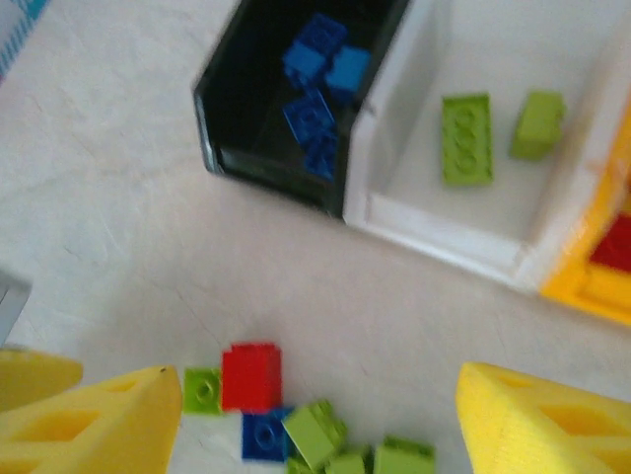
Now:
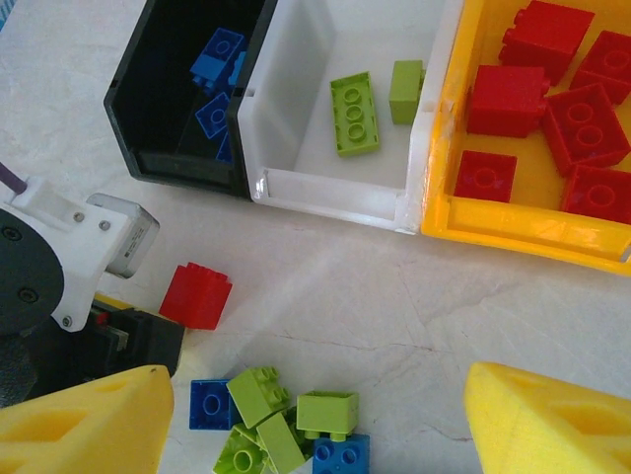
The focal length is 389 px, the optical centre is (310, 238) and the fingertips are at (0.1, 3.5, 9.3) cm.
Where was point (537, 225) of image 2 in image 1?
out of view
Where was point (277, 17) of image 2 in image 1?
[412, 26]
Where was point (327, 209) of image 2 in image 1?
[430, 247]
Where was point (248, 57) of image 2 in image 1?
[371, 67]
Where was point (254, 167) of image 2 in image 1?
[357, 190]
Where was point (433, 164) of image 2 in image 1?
[585, 232]
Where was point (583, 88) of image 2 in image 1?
out of view
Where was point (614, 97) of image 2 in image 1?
out of view
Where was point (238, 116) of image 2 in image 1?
[351, 133]
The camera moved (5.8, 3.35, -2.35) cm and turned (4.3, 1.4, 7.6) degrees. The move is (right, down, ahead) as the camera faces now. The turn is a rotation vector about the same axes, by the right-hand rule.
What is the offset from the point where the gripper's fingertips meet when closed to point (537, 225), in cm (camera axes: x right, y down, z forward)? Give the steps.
Same point in image 1: out of view, so can't triangulate
Depth by eye: about 20.8 cm
Right of the camera: about 12.3 cm
Down from the camera: about -0.7 cm
From the fingertips = (right, down, depth) - fingertips = (12.3, -0.7, 20.8) - (0.1, 3.5, 9.3) = (12.2, -4.2, 11.5) cm
If I closed now, would that point be between the fingertips? no
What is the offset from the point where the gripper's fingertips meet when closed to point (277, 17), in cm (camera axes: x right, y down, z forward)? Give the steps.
Same point in image 1: (412, 26)
Lens distortion: small
Without the rotation = (412, 26) rotated by (-4.3, -1.4, -7.6) degrees = (373, 53)
Parallax in x = 373 - 277 = 96 px
Pixels from centre = 373 - 310 = 63 px
Depth = (focal length * move right - pixels from centre * move ahead) / parallax = (389 * 5.8 - 63 * (-2.35)) / 96 = (2256.2 - (-148.05)) / 96 = 2404.25 / 96 = 25.0 cm
Right of the camera: about -2.2 cm
Down from the camera: about -14.3 cm
From the fingertips = (right, down, depth) - fingertips = (-2.2, -14.3, 25.0) - (0.1, 3.5, 9.3) = (-2.3, -17.8, 15.7) cm
If I closed now, would that point be between the fingertips? no
